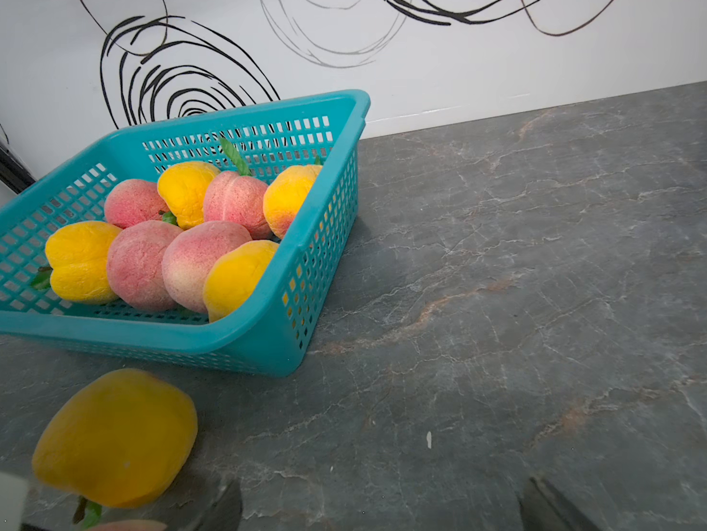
Shifting the gripper to the camera's right: is that moving closer to the pink peach at (233,201)?
No
Is a leftward sweep from the image centre the one that risks meeting the teal basket at (2,249)?
Yes
